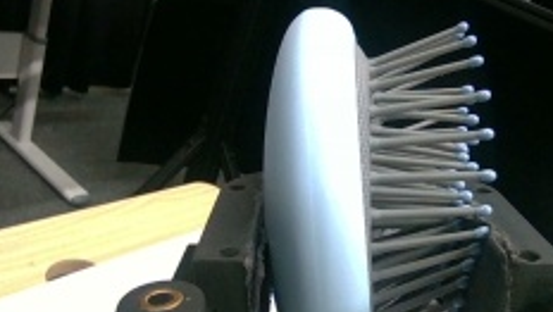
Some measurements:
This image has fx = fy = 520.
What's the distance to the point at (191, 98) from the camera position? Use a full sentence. The distance between the lens and the point at (191, 98) is 160 cm.
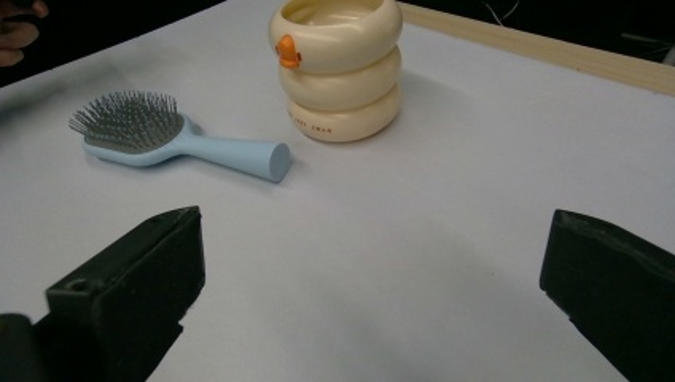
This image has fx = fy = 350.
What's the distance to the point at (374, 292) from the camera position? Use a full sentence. The distance between the lens and the point at (374, 292) is 21 cm.
